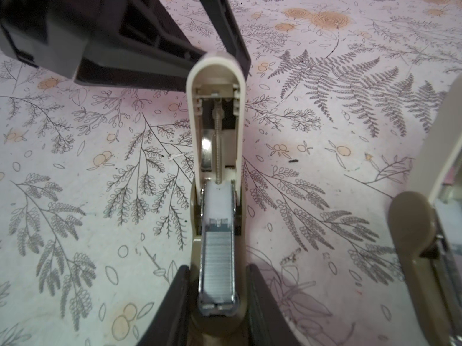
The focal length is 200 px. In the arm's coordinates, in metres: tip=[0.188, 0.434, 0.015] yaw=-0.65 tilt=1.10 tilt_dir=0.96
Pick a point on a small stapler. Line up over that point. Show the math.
Small stapler: at (447, 230)
Where the gripper would land: (216, 277)
Offset right in the picture ≈ 0.103 m
Offset up in the picture ≈ 0.014 m
Picture right, in the arm's axes = (cos(yaw), sin(yaw)) = (cos(-0.65), sin(-0.65)) = (0.796, -0.605)
Picture up, in the arm's axes = (-sin(yaw), cos(yaw)) = (0.605, 0.796)
Move = offset right × picture right + offset up × picture up = 0.103 × (0.796, -0.605) + 0.014 × (0.605, 0.796) = (0.090, -0.051) m
Goal = tip + move = (0.188, 0.434) + (0.090, -0.051) = (0.278, 0.383) m
Distance to move = √(0.090² + (-0.051)²) = 0.103 m
Already lined up (within 0.02 m)? 0.103 ≥ 0.02, so no
